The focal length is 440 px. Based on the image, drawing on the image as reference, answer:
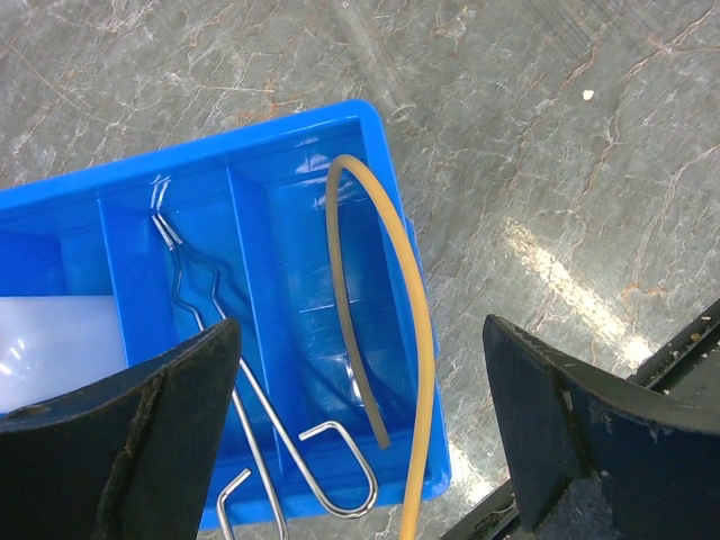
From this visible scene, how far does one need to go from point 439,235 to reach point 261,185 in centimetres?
12.3

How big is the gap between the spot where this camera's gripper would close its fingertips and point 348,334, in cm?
14.4

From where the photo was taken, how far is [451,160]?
0.977ft

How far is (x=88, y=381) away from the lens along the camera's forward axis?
0.831 ft

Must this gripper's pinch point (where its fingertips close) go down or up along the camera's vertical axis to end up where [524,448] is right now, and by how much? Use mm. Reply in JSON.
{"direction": "down", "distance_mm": 26}

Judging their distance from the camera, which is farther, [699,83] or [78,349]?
[699,83]

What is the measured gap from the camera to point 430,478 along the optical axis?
0.207m

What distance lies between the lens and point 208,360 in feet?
0.390

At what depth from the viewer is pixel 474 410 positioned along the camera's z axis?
28.8 cm

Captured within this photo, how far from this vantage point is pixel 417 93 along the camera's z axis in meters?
0.303

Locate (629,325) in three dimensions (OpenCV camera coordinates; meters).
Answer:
(0.167, 0.034, 0.278)

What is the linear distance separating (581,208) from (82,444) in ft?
0.961

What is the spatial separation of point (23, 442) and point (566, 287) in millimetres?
287

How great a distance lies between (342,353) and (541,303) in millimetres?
135

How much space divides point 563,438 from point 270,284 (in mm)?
217

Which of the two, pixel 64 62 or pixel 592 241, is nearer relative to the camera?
pixel 592 241

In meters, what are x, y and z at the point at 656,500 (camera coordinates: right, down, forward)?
(0.041, 0.032, 0.062)

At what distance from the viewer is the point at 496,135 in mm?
295

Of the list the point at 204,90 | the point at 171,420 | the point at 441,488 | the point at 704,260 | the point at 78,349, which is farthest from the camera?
the point at 204,90

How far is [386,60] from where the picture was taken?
307 mm

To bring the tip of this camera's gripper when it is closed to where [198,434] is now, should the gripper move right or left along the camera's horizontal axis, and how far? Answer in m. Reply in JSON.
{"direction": "left", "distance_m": 0.041}

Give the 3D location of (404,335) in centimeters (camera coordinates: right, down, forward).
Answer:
(1.9, 3.2, 22.2)

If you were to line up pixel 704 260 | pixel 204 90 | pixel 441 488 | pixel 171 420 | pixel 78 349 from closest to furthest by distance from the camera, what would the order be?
pixel 171 420 < pixel 441 488 < pixel 78 349 < pixel 704 260 < pixel 204 90

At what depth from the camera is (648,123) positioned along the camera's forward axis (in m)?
0.283

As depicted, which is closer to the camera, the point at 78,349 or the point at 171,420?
the point at 171,420

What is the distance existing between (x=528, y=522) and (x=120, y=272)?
25.2 cm

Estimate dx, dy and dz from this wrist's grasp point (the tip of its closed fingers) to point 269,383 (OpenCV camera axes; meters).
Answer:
(-0.052, 0.043, 0.095)
